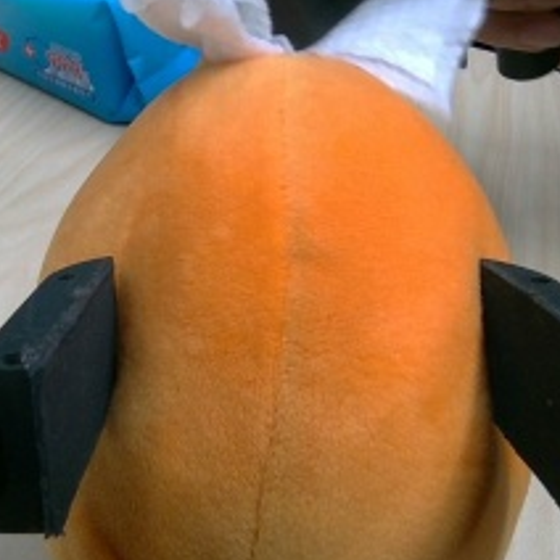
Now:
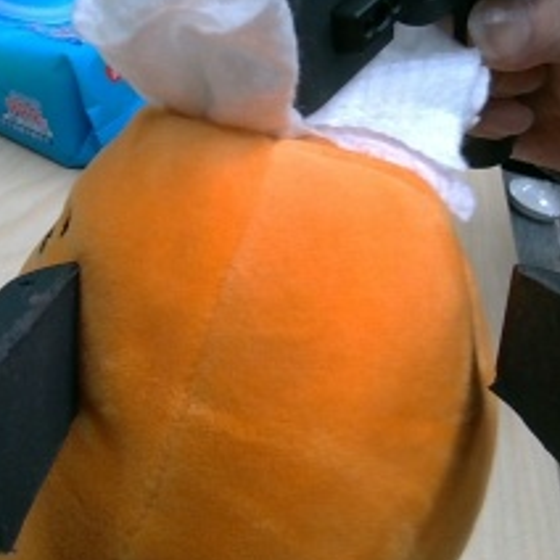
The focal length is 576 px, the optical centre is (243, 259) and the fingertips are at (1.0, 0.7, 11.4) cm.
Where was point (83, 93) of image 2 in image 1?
[124, 43]
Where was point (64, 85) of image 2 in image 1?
[105, 35]
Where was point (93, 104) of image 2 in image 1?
[135, 55]
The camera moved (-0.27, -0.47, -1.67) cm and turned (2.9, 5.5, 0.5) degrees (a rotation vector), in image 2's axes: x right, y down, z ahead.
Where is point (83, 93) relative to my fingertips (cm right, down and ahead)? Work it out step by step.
In image 1: (124, 43)
Lens distortion: small
Corrected for the turn = (124, 43) rotated by (-2.9, -5.5, -0.5) degrees = (66, 72)
Parallax in y = 72 - 93 = -21 px
Pixels from centre = 72 - 259 = -187 px
Depth = (focal length · move down - pixels from centre · move ahead) / parallax = (576 · (-0.47) - (-187) · (-1.67)) / (-21) = (-270.72 - 312.29) / (-21) = -583.01 / (-21) = 27.8 cm
Right of the camera = (x - centre x) · depth / focal length = (83 - 243) · 27.8 / 576 = -7.7 cm
Down from the camera = (y - centre y) · depth / focal length = (93 - 259) · 27.8 / 576 = -8.0 cm
From the fingertips = (right, down, depth) - fingertips = (-7.7, -8.0, 27.8) - (1.0, 0.7, 11.4) = (-8.7, -8.7, 16.4) cm
Is that point where the fingertips would close? no
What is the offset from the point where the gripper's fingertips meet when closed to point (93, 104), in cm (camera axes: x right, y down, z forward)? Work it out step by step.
In image 1: (135, 55)
Lens distortion: small
Corrected for the turn = (135, 55) rotated by (-2.9, -5.5, -0.5) degrees = (77, 84)
Parallax in y = 84 - 104 = -20 px
Pixels from centre = 84 - 259 = -175 px
Depth = (focal length · move down - pixels from centre · move ahead) / parallax = (576 · (-0.47) - (-175) · (-1.67)) / (-20) = (-270.72 - 292.25) / (-20) = -562.97 / (-20) = 28.1 cm
Right of the camera = (x - centre x) · depth / focal length = (93 - 243) · 28.1 / 576 = -7.3 cm
Down from the camera = (y - centre y) · depth / focal length = (104 - 259) · 28.1 / 576 = -7.6 cm
From the fingertips = (right, down, depth) - fingertips = (-7.3, -7.6, 28.1) - (1.0, 0.7, 11.4) = (-8.3, -8.3, 16.7) cm
Is that point where the fingertips would close? no
